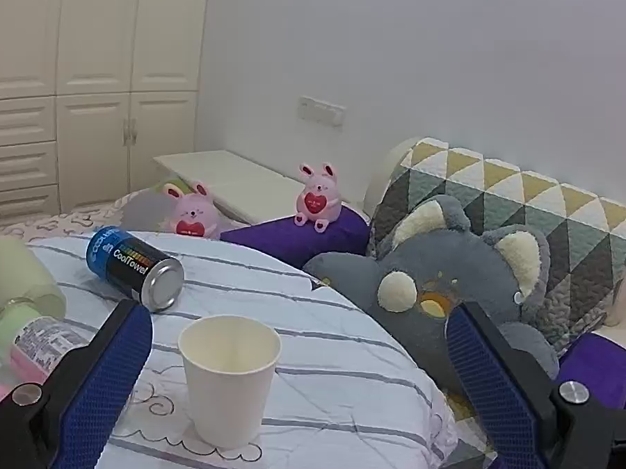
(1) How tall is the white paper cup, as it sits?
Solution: I'd say 0.084 m.
